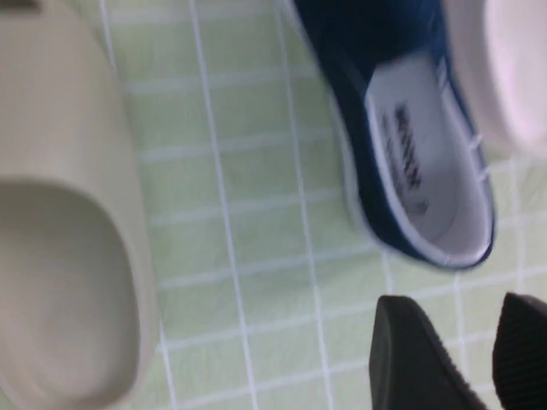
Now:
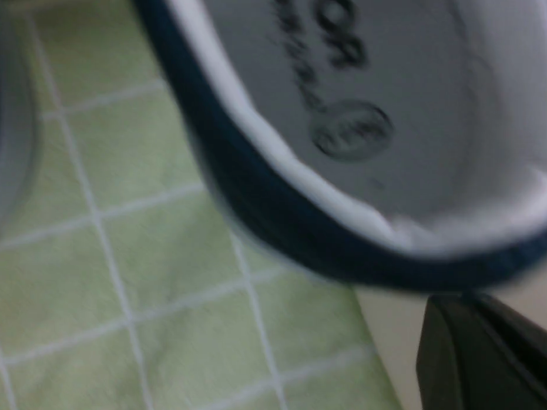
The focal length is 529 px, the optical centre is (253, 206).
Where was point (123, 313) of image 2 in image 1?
out of view
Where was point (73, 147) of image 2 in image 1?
out of view
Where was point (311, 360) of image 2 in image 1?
out of view
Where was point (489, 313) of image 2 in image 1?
on the gripper
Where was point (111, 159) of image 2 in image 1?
out of view
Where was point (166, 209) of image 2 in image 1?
out of view
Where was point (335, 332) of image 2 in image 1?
out of view
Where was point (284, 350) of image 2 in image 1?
out of view
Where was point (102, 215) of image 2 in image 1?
out of view
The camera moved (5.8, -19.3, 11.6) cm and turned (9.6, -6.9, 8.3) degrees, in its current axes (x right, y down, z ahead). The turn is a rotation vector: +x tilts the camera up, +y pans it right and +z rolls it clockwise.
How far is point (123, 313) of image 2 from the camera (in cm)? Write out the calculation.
In image 1: out of view, so can't triangulate
Estimated depth ≈ 20.1 cm
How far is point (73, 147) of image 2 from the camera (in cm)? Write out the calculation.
In image 1: out of view, so can't triangulate
Estimated depth ≈ 20.2 cm
